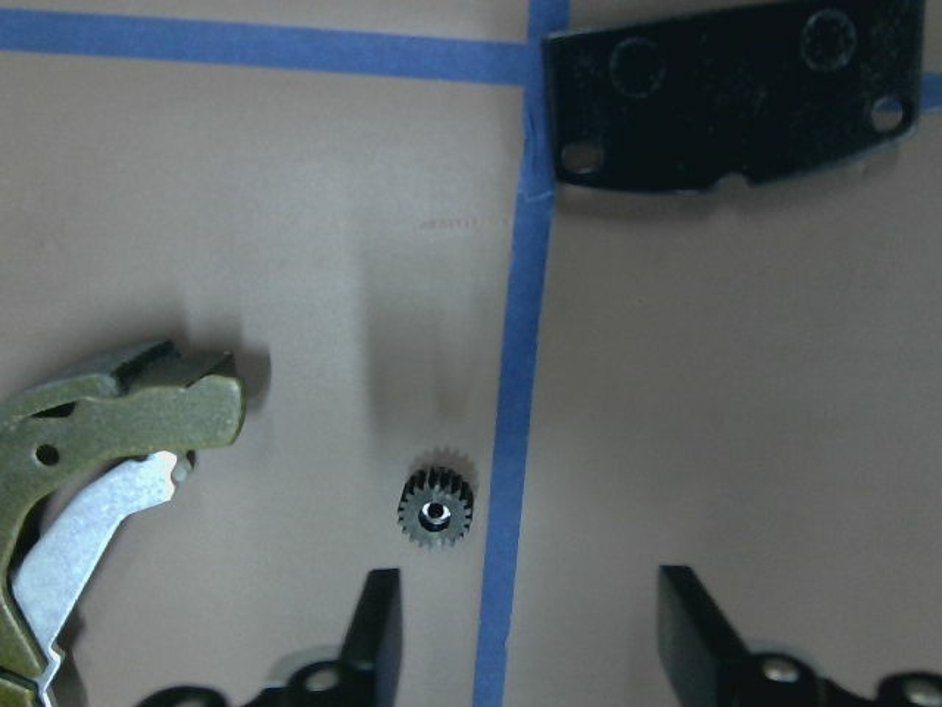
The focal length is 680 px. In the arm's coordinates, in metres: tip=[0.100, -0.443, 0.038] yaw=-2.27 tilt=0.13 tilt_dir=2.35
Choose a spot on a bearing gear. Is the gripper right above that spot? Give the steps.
Bearing gear: at (436, 504)
Spot straight below the gripper: (518, 506)
Error right in the picture ≈ -0.024 m
Error up in the picture ≈ 0.004 m
Picture right, in the arm's axes = (cos(yaw), sin(yaw)) = (cos(-2.27), sin(-2.27)) = (-0.644, -0.765)
Picture up, in the arm's axes = (-sin(yaw), cos(yaw)) = (0.765, -0.644)
Move = error right · picture right + error up · picture up = -0.024 · (-0.644, -0.765) + 0.004 · (0.765, -0.644) = (0.019, 0.016) m
Target = tip + move = (0.100, -0.443) + (0.019, 0.016) = (0.119, -0.427) m
Length of the move = √(0.019² + 0.016²) = 0.025 m
Lined up (within 0.02 m)? 0.025 ≥ 0.02, so no
